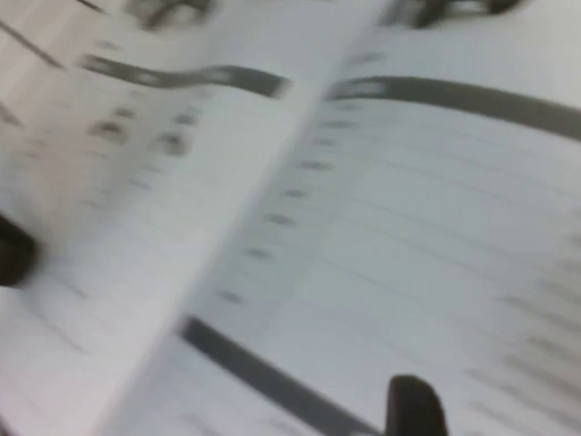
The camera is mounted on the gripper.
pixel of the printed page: column 464, row 236
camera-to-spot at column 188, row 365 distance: 22.1cm
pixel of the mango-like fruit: can't see any mango-like fruit
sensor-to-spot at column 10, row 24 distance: 46.2cm
